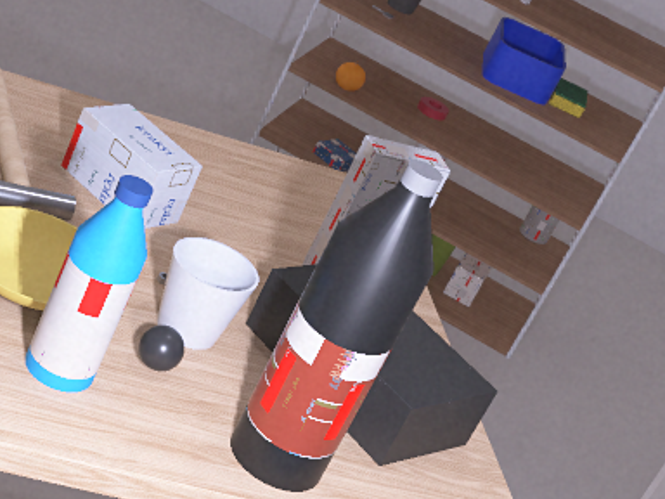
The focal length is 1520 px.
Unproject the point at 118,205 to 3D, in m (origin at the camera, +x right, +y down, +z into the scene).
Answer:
(-0.176, -0.036, 1.243)

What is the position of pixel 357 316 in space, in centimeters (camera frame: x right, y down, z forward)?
(2.0, 5.4, 124.2)

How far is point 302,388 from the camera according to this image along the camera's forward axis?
128.0 cm

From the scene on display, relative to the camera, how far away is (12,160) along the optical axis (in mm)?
1555

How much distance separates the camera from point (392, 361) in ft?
4.744

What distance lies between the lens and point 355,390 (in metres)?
1.286

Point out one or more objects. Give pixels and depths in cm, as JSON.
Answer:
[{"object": "hammer", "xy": [11, 162], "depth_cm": 155.3}, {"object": "cup", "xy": [200, 300], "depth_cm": 141.3}, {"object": "ball", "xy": [161, 347], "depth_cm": 136.9}]

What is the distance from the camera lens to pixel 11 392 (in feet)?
4.188

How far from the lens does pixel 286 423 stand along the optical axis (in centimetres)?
129.6

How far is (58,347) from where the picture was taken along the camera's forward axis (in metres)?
1.287

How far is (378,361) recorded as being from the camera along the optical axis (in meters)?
1.278
